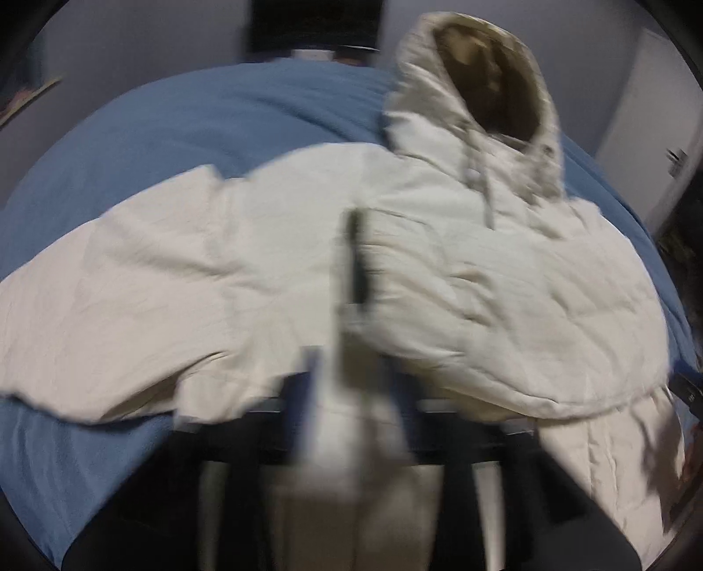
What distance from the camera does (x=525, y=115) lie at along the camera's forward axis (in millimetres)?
283

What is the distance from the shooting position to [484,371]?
0.442 feet

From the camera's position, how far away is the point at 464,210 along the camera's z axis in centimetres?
22.7

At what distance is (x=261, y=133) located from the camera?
13.03 inches

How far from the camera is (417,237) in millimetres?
193

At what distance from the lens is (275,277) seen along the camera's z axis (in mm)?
166

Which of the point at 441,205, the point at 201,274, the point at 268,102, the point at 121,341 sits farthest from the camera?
the point at 268,102

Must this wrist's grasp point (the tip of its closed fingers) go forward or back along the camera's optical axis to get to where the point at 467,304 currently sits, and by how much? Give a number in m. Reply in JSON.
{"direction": "forward", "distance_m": 0.033}

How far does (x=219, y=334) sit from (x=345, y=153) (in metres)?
0.219

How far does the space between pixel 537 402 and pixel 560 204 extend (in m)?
0.319

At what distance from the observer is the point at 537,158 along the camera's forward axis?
239 millimetres

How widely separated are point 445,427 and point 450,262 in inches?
5.29

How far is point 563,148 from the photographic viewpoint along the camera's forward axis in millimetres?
482

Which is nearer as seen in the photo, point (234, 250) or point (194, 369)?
point (194, 369)

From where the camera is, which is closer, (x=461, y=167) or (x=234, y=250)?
(x=234, y=250)

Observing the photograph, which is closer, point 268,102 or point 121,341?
point 121,341

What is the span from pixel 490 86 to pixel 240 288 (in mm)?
479

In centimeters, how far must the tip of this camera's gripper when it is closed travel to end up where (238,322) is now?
6.7

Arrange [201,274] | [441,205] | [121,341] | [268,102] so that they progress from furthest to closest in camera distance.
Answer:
[268,102]
[441,205]
[201,274]
[121,341]

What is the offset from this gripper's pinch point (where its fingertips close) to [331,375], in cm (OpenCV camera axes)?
(-1.1, 1.0, 1.0)

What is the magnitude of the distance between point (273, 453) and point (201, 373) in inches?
2.85

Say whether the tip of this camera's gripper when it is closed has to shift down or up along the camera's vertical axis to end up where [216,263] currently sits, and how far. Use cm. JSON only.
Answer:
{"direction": "up", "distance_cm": 5.3}

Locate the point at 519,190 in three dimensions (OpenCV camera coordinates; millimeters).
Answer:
(203, -122, 269)

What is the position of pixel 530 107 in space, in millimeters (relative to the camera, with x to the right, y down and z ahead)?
(263, -272, 266)

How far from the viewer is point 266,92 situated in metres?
0.430

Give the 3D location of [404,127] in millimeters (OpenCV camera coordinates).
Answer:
(60, -192, 273)

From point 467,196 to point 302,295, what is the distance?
0.187m
